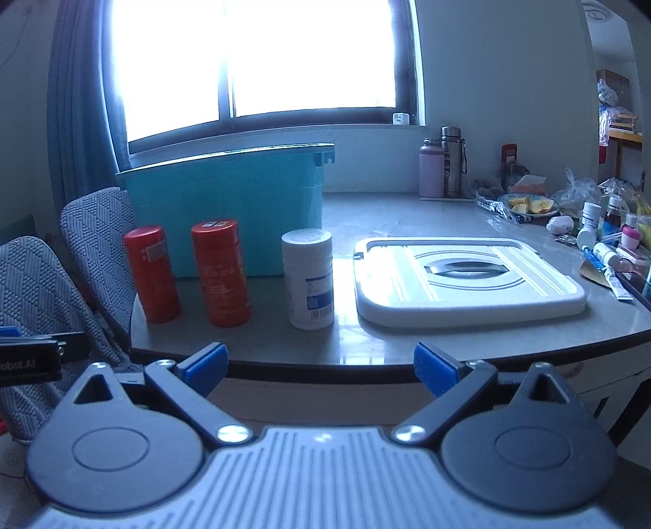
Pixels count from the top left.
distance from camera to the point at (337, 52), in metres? Approximately 0.968 metres.
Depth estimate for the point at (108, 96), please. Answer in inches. The camera is 32.0 inches from the point at (108, 96).
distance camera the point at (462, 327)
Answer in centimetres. I'd say 29.6 centimetres.
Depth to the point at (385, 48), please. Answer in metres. It's roughly 0.943 metres from the lens.
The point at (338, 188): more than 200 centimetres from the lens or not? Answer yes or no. No
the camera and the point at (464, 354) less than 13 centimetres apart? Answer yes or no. No
